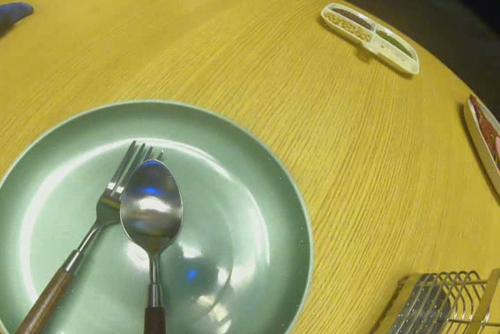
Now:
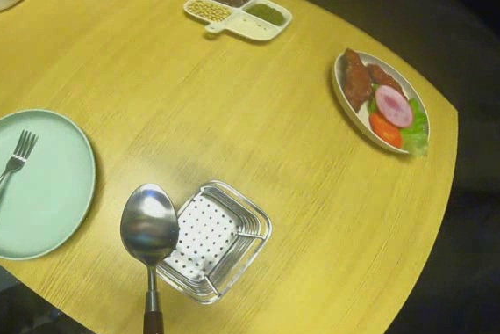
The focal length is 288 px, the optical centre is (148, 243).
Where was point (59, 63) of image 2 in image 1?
[176, 44]
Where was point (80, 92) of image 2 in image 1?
[228, 89]
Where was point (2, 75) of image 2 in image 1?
[72, 50]
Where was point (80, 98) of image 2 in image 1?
[231, 98]
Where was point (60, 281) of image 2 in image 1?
out of view
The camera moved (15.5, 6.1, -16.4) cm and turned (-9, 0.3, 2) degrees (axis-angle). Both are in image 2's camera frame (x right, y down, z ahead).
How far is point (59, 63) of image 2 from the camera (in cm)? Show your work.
Match in image 1: (176, 44)
Lens distortion: too large to triangulate
Estimated depth ≈ 34.2 cm
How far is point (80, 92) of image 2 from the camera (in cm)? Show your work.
Match in image 1: (228, 89)
Lens distortion: too large to triangulate
Estimated depth ≈ 33.9 cm
